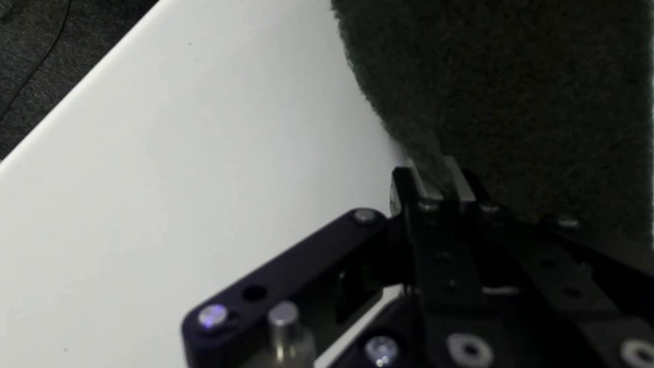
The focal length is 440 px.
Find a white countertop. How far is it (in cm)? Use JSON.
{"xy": [149, 183], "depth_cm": 17.8}
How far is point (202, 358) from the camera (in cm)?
7.8
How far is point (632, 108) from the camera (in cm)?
15.5
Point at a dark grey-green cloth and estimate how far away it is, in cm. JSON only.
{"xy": [517, 54], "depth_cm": 15.5}
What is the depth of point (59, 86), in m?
1.090
